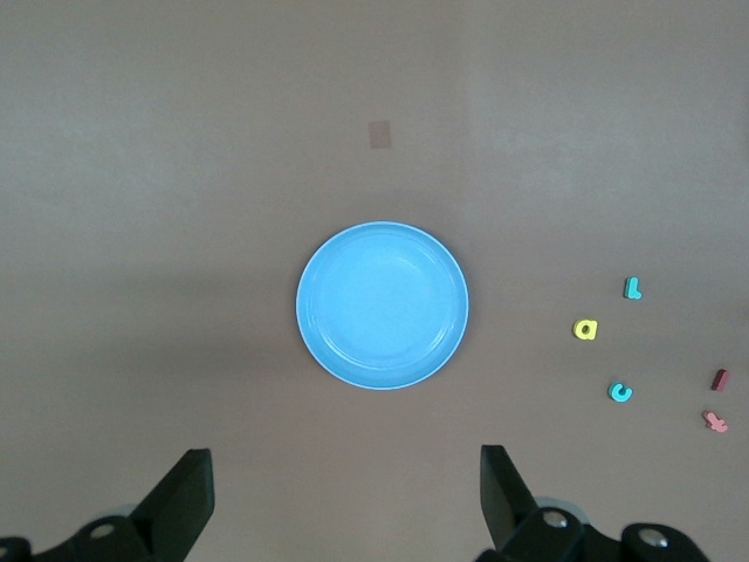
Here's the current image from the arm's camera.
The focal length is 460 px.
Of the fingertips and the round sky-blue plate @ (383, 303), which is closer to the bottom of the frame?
the fingertips
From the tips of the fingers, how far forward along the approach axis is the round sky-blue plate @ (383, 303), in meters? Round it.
around 0.38 meters
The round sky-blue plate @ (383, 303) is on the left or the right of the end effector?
right
